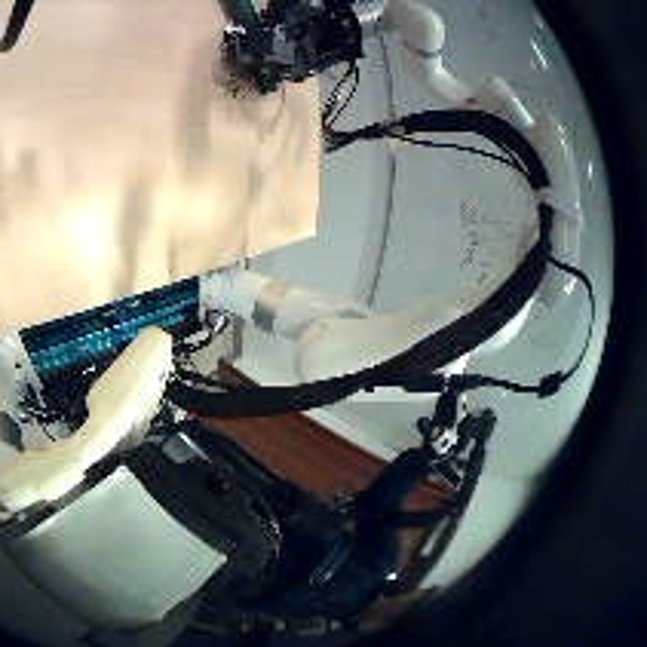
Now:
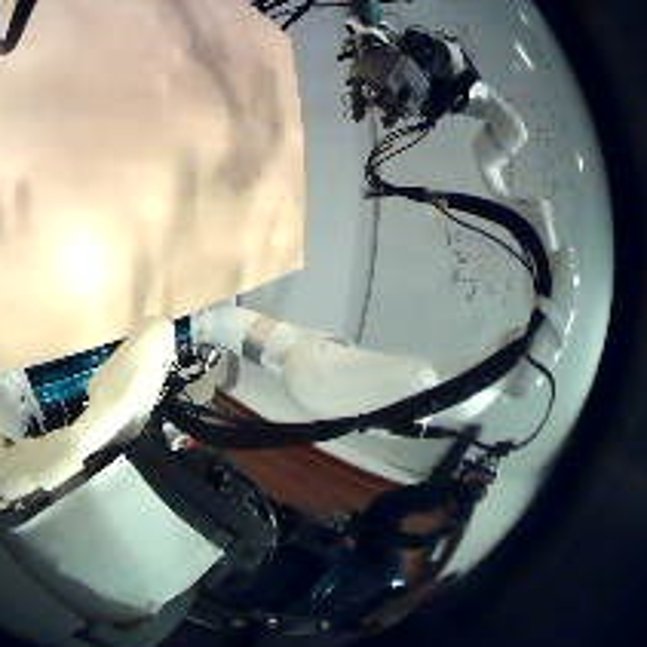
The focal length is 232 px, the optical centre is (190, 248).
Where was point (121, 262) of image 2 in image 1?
[122, 222]
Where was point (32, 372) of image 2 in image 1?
[27, 336]
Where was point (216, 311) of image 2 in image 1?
[224, 274]
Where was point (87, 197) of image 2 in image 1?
[86, 153]
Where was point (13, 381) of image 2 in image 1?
[8, 346]
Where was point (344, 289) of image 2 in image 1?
[352, 264]
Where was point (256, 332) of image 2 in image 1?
[267, 296]
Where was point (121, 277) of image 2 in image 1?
[122, 238]
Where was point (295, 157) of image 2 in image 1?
[305, 123]
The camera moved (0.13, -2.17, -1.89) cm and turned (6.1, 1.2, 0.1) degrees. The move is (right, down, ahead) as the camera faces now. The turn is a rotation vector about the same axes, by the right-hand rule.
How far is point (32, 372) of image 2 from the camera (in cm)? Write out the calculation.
In image 1: (27, 336)
Lens distortion: too large to triangulate
Depth by eye ≈ 29.7 cm
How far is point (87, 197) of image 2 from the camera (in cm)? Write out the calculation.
In image 1: (86, 153)
Lens distortion: too large to triangulate
Depth by eye ≈ 28.0 cm
